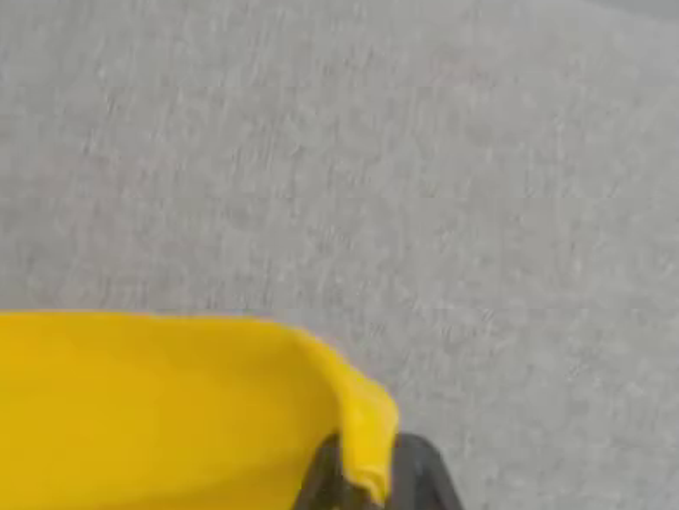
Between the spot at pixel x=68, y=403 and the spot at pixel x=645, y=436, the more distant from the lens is the spot at pixel x=645, y=436.
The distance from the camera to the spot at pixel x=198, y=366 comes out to 16.3 centimetres.
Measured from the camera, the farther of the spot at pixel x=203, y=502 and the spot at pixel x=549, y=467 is the spot at pixel x=549, y=467.
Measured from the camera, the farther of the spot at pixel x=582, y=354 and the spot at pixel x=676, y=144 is the spot at pixel x=676, y=144.
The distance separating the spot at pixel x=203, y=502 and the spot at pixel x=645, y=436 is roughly 10.8 centimetres.
